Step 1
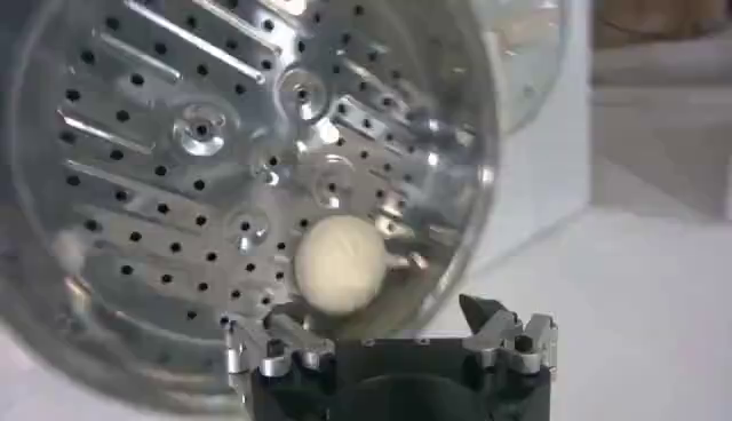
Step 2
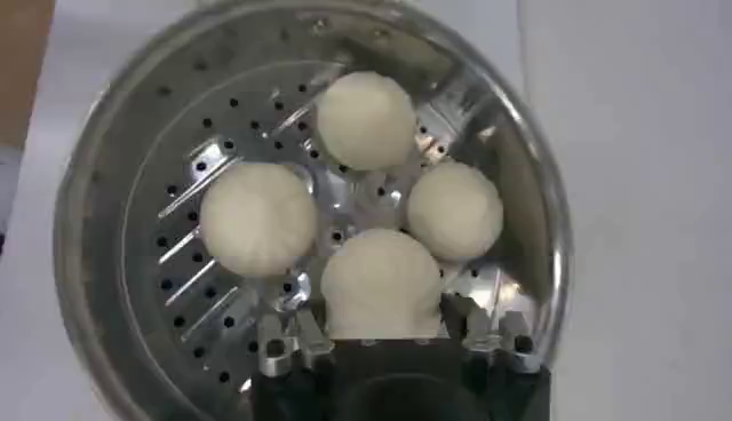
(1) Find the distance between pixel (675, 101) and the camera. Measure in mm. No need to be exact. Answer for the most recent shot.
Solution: 422 mm
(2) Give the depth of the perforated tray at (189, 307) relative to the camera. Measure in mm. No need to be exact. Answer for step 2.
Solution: 246 mm
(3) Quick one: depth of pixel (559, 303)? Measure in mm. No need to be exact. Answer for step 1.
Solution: 515 mm
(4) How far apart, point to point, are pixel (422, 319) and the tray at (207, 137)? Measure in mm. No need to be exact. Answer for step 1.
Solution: 194 mm
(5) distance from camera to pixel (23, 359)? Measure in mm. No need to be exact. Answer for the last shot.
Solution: 325 mm
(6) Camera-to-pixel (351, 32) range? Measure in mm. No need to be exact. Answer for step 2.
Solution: 262 mm
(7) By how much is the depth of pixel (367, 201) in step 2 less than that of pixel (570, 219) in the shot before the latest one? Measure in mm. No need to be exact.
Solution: 371 mm
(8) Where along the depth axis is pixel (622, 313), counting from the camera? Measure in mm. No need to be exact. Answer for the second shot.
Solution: 403 mm
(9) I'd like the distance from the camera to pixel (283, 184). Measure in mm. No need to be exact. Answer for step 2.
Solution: 239 mm
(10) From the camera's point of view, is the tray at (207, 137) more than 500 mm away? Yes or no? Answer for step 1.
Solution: no
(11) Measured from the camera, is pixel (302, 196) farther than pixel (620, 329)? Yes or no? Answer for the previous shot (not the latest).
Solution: no
